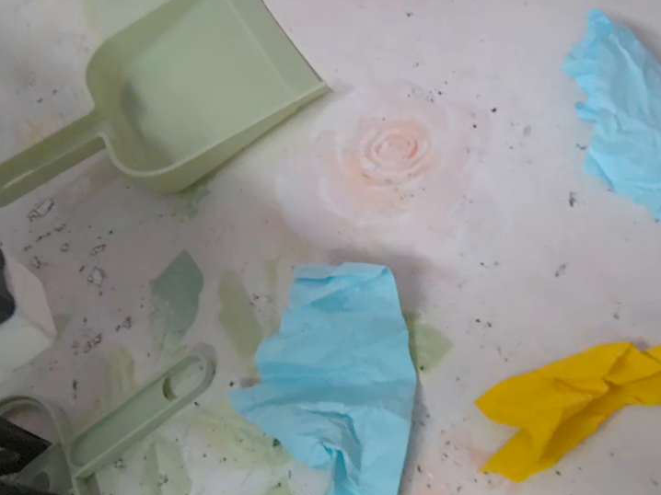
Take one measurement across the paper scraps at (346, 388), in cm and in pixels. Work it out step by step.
Actual span ≈ 7.1 cm
Endpoints: (303, 464), (399, 298)
Apparent span = √((399 - 303)² + (464 - 298)²) = 192 px
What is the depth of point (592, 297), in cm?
24.3
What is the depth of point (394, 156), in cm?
29.9
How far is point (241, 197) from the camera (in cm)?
32.2
